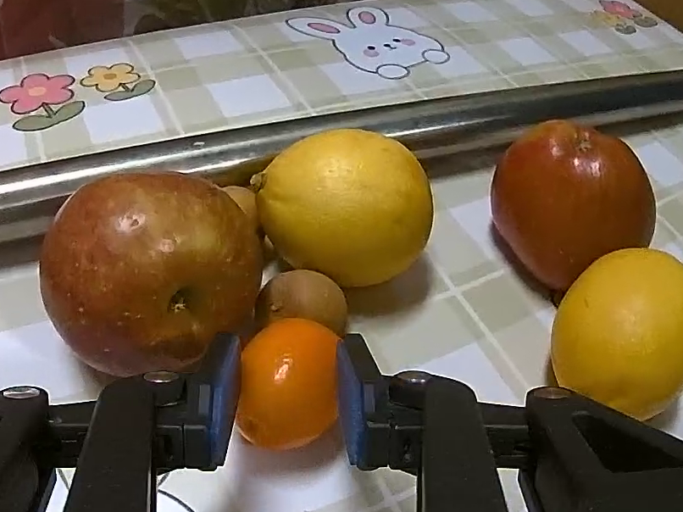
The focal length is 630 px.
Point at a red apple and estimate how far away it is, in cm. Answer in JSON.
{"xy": [571, 194], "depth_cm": 21.7}
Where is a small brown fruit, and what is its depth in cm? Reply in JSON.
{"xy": [297, 293], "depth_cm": 20.0}
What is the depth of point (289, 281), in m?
0.204
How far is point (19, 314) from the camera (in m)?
0.216
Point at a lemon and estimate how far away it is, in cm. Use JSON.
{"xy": [345, 202], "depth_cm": 20.7}
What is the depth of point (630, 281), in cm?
18.2
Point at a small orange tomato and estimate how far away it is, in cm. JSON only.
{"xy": [288, 366], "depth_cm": 14.3}
